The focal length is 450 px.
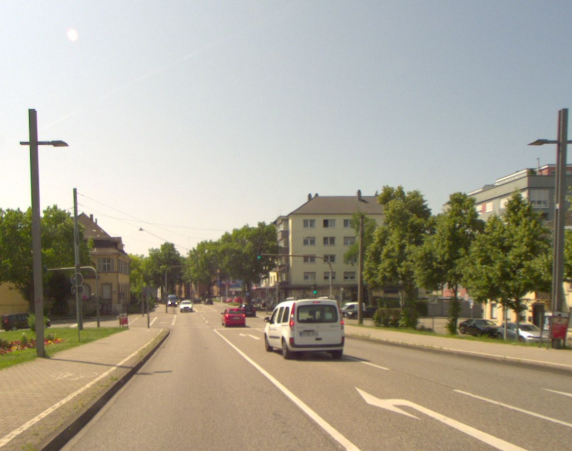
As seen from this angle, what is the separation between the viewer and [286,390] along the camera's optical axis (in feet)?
28.2

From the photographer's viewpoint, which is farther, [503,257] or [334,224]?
[334,224]

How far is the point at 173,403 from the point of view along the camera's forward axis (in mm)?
7498

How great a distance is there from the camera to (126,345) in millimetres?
19119

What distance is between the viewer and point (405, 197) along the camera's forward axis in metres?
39.0

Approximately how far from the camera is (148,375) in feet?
36.1

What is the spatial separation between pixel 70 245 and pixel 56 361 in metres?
43.5

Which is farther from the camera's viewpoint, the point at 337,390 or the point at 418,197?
the point at 418,197

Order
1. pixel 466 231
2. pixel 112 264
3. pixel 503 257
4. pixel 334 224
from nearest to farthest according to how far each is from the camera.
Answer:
1. pixel 503 257
2. pixel 466 231
3. pixel 112 264
4. pixel 334 224

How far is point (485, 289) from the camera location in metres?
23.5

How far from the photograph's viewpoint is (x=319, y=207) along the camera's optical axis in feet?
256

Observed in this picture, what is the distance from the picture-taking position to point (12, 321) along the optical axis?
3535 centimetres

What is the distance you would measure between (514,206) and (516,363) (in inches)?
518

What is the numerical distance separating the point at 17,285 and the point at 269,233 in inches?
1469

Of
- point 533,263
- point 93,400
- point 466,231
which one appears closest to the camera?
point 93,400

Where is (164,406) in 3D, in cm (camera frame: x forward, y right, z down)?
(730, -216, 315)

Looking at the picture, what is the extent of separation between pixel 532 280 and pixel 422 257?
29.2 ft

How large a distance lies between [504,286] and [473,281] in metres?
1.87

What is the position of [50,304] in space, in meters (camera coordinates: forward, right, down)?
(58.41, -33.31, 10.70)

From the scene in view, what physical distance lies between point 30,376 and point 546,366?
12.9 m

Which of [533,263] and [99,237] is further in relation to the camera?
[99,237]

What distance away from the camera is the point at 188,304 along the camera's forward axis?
208 feet

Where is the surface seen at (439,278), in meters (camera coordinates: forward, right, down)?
(31.57, 9.79, 3.70)
